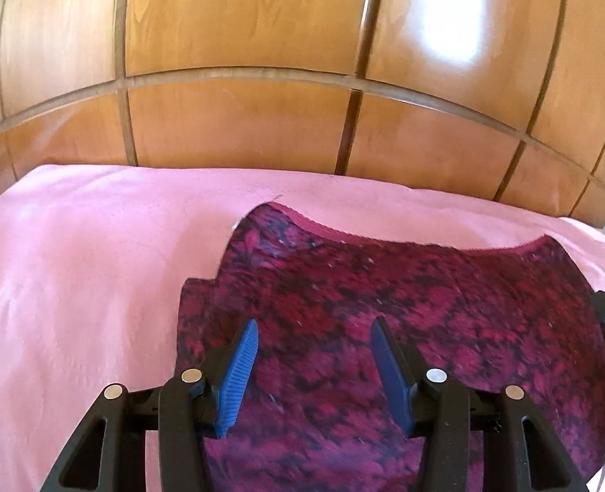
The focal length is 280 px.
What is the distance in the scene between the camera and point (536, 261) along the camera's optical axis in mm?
233

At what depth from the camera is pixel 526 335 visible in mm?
139

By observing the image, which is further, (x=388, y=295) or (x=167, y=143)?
(x=167, y=143)

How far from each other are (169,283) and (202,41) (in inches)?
14.12

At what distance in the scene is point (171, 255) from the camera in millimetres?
265

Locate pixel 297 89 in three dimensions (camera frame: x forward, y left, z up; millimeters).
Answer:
(391, 11, 250)

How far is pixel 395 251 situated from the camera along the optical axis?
193 millimetres

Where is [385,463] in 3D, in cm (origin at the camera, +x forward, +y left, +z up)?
(9.8, -3.8, -10.3)

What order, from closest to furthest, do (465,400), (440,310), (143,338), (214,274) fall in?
1. (465,400)
2. (440,310)
3. (143,338)
4. (214,274)

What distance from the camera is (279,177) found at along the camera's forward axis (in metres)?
0.414

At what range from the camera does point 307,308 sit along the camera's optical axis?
0.500ft

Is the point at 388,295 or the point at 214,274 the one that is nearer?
the point at 388,295

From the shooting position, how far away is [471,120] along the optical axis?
423mm

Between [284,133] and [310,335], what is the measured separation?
383 mm

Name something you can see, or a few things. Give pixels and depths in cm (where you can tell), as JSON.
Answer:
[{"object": "dark red floral garment", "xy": [427, 306], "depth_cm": 15.4}, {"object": "pink bedspread", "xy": [69, 270]}]

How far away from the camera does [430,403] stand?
6.5 cm

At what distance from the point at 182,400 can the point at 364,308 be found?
11.4cm

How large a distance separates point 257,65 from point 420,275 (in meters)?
0.383
